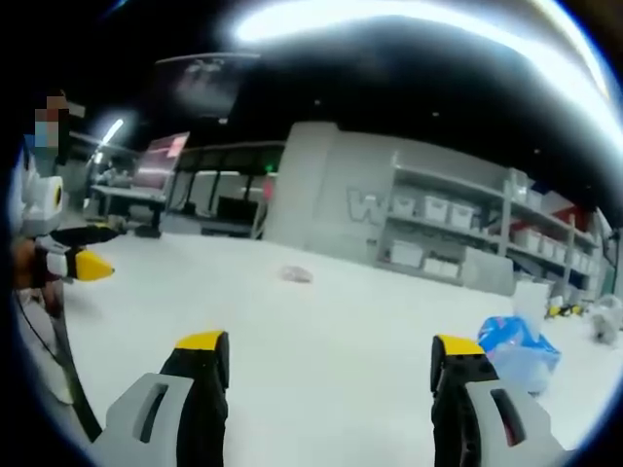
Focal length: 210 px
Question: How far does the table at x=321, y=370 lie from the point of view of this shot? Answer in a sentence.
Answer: Relative to the camera, the table at x=321, y=370 sits at a depth of 0.17 m.

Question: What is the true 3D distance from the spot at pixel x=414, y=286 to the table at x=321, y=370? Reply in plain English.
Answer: Straight-line distance, the spot at pixel x=414, y=286 to the table at x=321, y=370: 0.72 m.

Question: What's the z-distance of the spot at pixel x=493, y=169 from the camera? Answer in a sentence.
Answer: The spot at pixel x=493, y=169 sits 2.48 m from the camera.

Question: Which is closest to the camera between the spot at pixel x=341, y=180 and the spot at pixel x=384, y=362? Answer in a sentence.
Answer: Of the two, the spot at pixel x=341, y=180 and the spot at pixel x=384, y=362, the one nearest the camera is the spot at pixel x=384, y=362.

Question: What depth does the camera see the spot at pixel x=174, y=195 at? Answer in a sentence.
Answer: The estimated depth of the spot at pixel x=174, y=195 from the camera is 3.91 m.

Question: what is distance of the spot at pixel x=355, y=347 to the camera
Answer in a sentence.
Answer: Relative to the camera, the spot at pixel x=355, y=347 sits at a depth of 0.22 m.

